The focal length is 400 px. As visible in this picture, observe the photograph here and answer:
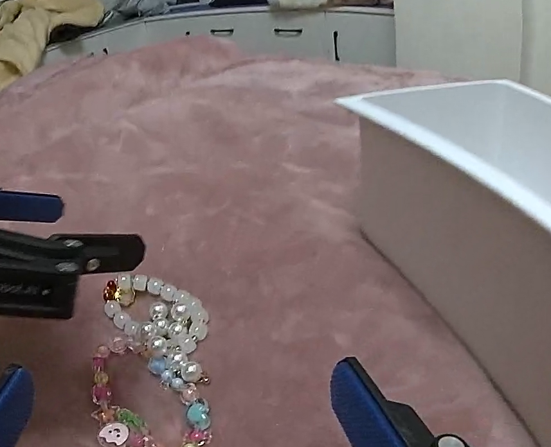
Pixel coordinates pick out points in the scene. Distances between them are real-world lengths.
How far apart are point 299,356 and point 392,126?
124 millimetres

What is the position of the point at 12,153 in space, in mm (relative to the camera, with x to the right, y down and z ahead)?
(-314, -93, 399)

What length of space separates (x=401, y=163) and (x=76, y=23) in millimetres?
1959

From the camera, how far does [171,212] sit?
0.302 meters

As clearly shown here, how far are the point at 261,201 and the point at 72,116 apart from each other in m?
0.339

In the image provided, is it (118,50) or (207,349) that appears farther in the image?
(118,50)

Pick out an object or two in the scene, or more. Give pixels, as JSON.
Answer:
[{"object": "bracelets", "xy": [159, 367]}, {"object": "white box", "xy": [538, 238]}]

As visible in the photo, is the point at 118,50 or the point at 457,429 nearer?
the point at 457,429

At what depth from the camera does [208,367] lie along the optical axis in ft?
0.634

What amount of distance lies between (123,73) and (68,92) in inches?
4.06

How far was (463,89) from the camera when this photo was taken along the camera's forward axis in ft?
0.870

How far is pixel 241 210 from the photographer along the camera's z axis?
0.300 m

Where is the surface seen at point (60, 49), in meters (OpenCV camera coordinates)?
(-0.950, -0.847, 1.517)

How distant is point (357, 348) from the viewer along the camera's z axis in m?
0.194

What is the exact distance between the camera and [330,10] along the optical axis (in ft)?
4.536

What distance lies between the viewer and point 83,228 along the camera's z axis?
290 mm

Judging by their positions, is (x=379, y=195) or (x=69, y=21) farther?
(x=69, y=21)

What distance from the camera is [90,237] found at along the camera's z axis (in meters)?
0.155
